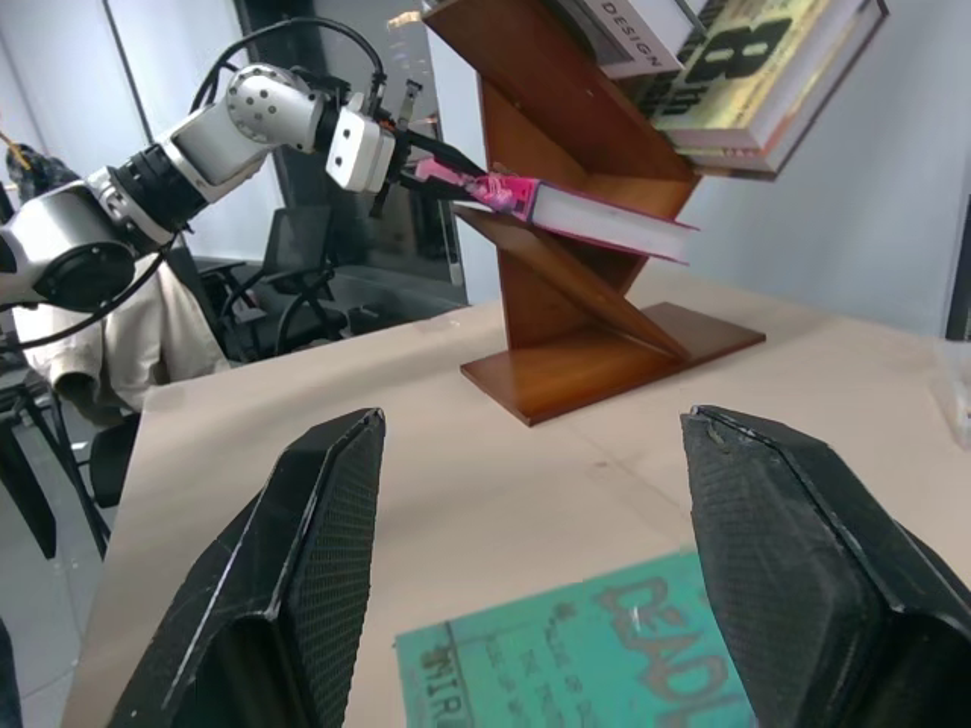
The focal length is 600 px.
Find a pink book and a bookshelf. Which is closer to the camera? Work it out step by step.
Pink book: pixel (578, 216), depth: about 43.5 cm
Bookshelf: pixel (554, 135), depth: about 58.1 cm
Comparison: 43.5 < 58.1
Closer to the camera: pink book
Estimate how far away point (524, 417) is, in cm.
51.9
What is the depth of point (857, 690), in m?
0.06
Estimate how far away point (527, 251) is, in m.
0.54
